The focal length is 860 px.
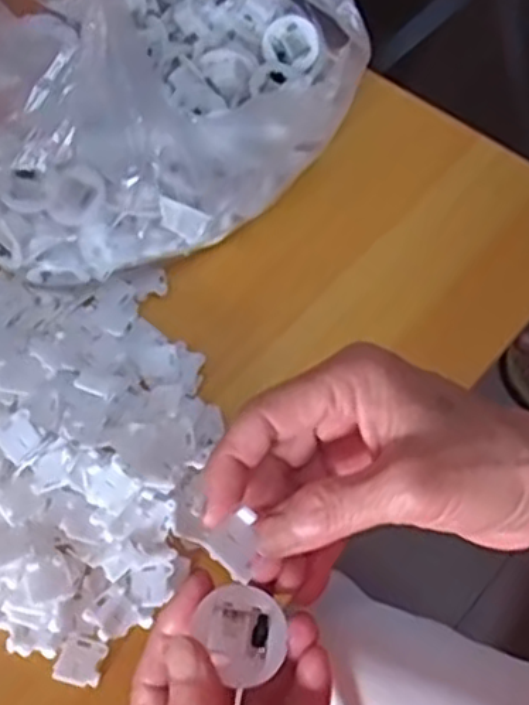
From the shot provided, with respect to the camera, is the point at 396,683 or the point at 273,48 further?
the point at 273,48

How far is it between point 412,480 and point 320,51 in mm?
319

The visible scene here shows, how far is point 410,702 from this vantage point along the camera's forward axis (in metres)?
0.438

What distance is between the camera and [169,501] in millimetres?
413

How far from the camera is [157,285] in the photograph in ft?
1.598

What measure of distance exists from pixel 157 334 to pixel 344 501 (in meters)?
0.208

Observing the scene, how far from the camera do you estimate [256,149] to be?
0.480 metres

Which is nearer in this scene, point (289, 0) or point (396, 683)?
point (396, 683)

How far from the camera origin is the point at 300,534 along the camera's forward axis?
0.950 feet

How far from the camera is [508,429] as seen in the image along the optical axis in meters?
0.288

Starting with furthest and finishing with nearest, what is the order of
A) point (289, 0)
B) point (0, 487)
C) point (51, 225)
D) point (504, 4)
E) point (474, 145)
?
point (504, 4) > point (474, 145) > point (289, 0) > point (51, 225) > point (0, 487)

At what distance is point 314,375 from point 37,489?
17.8 centimetres

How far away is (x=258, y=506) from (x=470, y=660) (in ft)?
0.749

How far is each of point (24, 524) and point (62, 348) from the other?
9.3 centimetres

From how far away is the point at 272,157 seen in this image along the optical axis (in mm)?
490

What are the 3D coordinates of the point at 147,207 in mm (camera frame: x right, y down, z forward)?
(-61, -76, 447)

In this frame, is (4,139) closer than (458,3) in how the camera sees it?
Yes

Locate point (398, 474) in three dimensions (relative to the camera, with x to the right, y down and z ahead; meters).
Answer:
(0.042, 0.039, 0.277)

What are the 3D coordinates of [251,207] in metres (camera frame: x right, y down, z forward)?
(-0.008, -0.081, 0.484)

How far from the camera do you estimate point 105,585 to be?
400 mm

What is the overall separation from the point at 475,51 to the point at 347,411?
90.2 cm

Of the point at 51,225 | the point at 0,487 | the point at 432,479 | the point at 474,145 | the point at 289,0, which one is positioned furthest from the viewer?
the point at 474,145

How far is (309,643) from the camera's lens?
0.972ft
